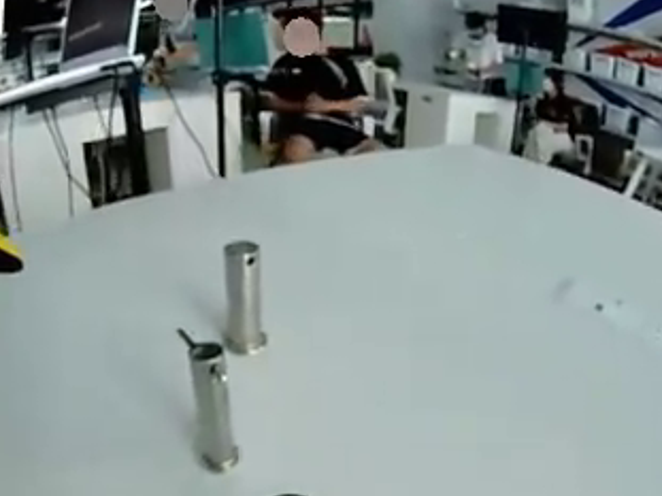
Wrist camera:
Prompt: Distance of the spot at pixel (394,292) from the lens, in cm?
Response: Its depth is about 34.1 cm.

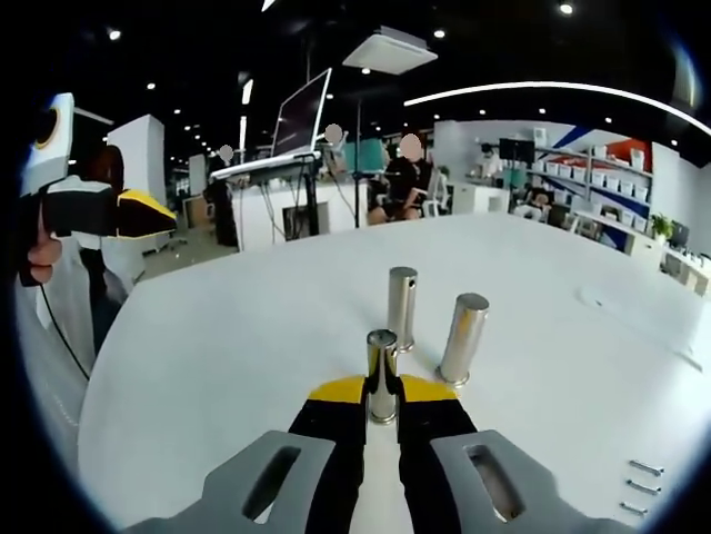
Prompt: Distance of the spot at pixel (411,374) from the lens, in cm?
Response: Its depth is about 15.4 cm.

